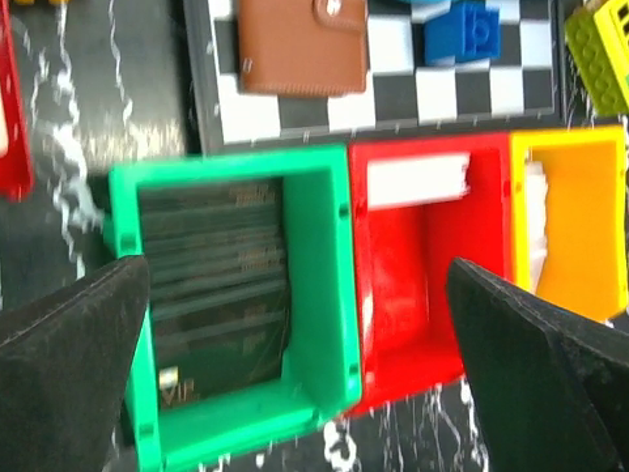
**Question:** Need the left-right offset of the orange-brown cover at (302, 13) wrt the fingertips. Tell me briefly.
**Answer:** Something like 0.001 m right.

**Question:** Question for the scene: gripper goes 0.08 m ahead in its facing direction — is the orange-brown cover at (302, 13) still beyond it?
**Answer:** yes

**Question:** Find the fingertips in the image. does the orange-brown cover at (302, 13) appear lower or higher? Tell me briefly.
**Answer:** The orange-brown cover at (302, 13) is higher in the image.

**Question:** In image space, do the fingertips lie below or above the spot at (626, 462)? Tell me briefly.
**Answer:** The fingertips appear above the spot at (626, 462) in the picture.

